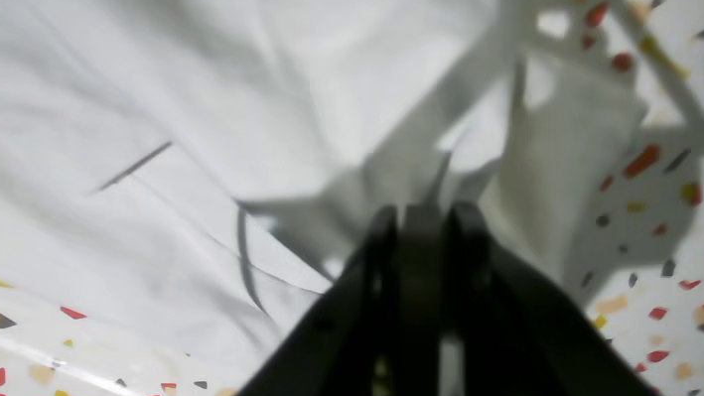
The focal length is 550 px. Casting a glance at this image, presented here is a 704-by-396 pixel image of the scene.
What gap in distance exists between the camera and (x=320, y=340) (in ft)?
0.26

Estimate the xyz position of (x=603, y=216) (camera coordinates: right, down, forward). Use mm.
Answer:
(125, 9, 256)

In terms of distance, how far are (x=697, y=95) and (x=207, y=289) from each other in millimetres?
254

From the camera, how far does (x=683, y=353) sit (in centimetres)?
26.6

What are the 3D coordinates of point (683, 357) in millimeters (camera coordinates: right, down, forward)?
(181, 86, 266)

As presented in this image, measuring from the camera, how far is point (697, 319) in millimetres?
262

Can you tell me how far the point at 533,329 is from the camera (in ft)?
0.24

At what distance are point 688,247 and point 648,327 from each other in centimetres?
4.7

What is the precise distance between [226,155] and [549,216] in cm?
15.0

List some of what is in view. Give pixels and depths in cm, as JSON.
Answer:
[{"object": "T-shirt", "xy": [100, 49], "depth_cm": 24.3}]

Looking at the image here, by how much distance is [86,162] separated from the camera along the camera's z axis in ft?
0.87

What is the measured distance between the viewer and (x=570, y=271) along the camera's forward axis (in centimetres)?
26.2

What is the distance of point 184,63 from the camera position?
24.2 cm

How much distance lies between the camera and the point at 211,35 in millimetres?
239

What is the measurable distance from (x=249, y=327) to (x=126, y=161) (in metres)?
0.10
